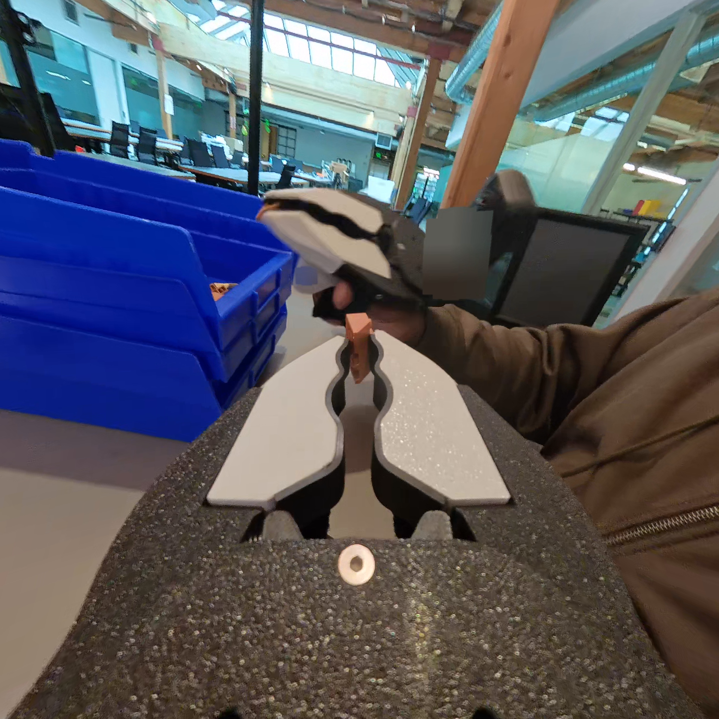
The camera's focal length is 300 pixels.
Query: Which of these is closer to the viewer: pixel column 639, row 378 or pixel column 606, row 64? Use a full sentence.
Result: Comparing pixel column 639, row 378 and pixel column 606, row 64, the smaller distance from the camera belongs to pixel column 639, row 378.
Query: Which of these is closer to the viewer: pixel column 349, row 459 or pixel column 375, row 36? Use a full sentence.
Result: Comparing pixel column 349, row 459 and pixel column 375, row 36, the smaller distance from the camera belongs to pixel column 349, row 459.
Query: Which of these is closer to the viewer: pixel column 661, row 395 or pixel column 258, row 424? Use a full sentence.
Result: Comparing pixel column 661, row 395 and pixel column 258, row 424, the smaller distance from the camera belongs to pixel column 258, row 424.
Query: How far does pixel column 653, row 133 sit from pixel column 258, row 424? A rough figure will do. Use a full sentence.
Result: The straight-line distance between pixel column 258, row 424 and pixel column 653, row 133 is 234 inches.
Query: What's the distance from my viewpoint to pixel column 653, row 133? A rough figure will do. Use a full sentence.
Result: Along the camera's viewing axis, pixel column 653, row 133 is 149 inches out.
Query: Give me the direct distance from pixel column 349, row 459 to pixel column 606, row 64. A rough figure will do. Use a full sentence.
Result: The Euclidean distance from pixel column 349, row 459 to pixel column 606, row 64 measures 173 inches.
